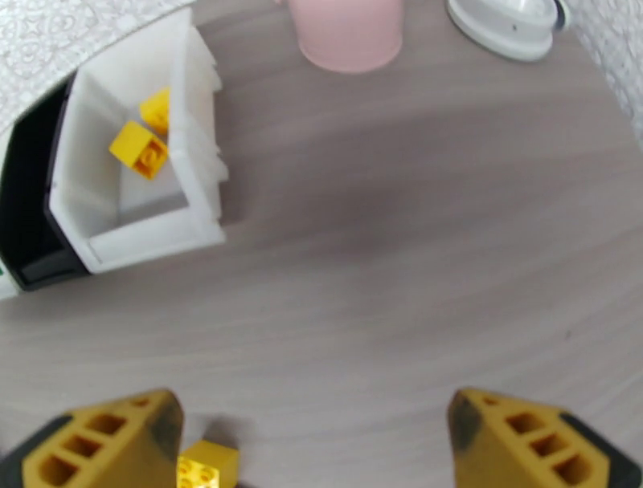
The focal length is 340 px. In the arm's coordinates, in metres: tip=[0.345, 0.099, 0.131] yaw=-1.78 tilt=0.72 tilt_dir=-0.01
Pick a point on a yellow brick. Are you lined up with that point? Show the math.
Yellow brick: at (207, 465)
Going straight down, the gripper lands at: (354, 365)
Gap right in the picture ~ -0.089 m
Gap up in the picture ~ -0.069 m
Picture right, in the arm's axes = (cos(yaw), sin(yaw)) = (cos(-1.78), sin(-1.78)) = (-0.208, -0.978)
Picture up, in the arm's axes = (-sin(yaw), cos(yaw)) = (0.978, -0.208)
Move = gap right * picture right + gap up * picture up = -0.089 * (-0.208, -0.978) + (-0.069) * (0.978, -0.208) = (-0.049, 0.101) m
Goal = tip + move = (0.345, 0.099) + (-0.049, 0.101) = (0.296, 0.200) m
Distance to move = sqrt((-0.049)**2 + 0.101**2) = 0.112 m
Lined up (within 0.02 m)? 0.112 >= 0.02, so no
